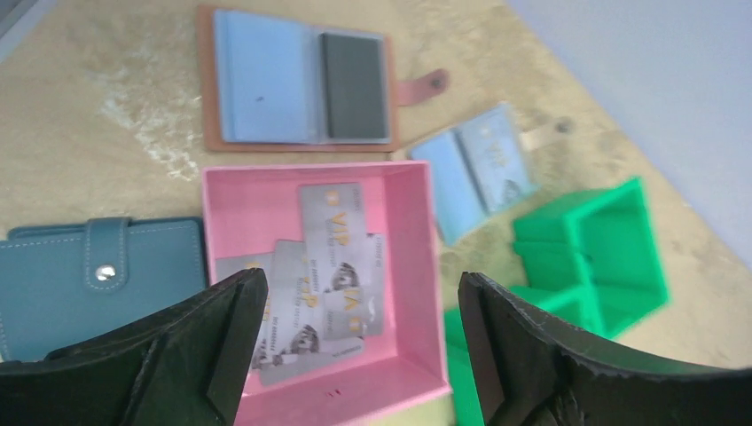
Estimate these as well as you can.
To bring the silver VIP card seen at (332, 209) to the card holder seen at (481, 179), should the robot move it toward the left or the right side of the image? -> right
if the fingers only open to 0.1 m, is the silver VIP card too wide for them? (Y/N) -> N
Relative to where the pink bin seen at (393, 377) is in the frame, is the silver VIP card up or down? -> up
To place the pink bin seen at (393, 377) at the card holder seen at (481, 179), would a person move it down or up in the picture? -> up
